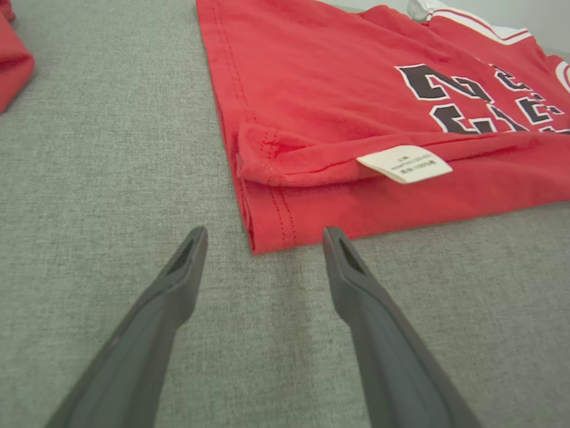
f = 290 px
What's the distance from my viewpoint to the point at x=328, y=308?
A: 12.1 cm B: 8.1 cm C: 18.1 cm D: 5.4 cm
A: 12.1 cm
Where along the depth axis is the point at x=557, y=93, counting from the camera?
A: 131.0 cm B: 12.6 cm C: 60.1 cm D: 27.5 cm
D: 27.5 cm
please estimate depth for the point at x=17, y=242
A: 18.9 cm B: 10.2 cm
B: 10.2 cm
Which lies at the greater depth: the point at x=480, y=235 or the point at x=38, y=182?
A: the point at x=480, y=235 B: the point at x=38, y=182
A: the point at x=480, y=235
What is the range offset of the point at x=432, y=107 behind the point at x=428, y=288?
A: 6.6 cm B: 12.6 cm
A: 6.6 cm
